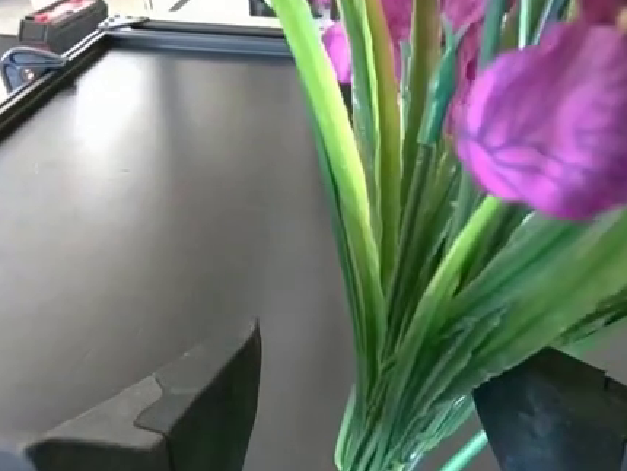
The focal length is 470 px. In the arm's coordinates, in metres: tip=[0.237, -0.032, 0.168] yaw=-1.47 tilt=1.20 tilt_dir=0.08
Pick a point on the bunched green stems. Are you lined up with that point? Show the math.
Bunched green stems: at (398, 280)
Going straight down, the gripper lands at: (365, 336)
Offset right in the image ≈ 0.002 m
Offset up in the image ≈ -0.007 m (measured in the arm's xy plane; from this camera angle, the point appears above the landing spot)
Image right, in the arm's axes = (cos(yaw), sin(yaw)) = (cos(-1.47), sin(-1.47)) = (0.101, -0.995)
Image up, in the arm's axes = (-sin(yaw), cos(yaw)) = (0.995, 0.101)
Move = offset right × image right + offset up × image up = 0.002 × (0.101, -0.995) + (-0.007) × (0.995, 0.101) = (-0.007, -0.003) m
Target = tip + move = (0.237, -0.032) + (-0.007, -0.003) = (0.230, -0.035) m
Length of the move = √((-0.007)² + (-0.003)²) = 0.008 m
Lined up (within 0.02 m)? 0.008 < 0.02, so yes
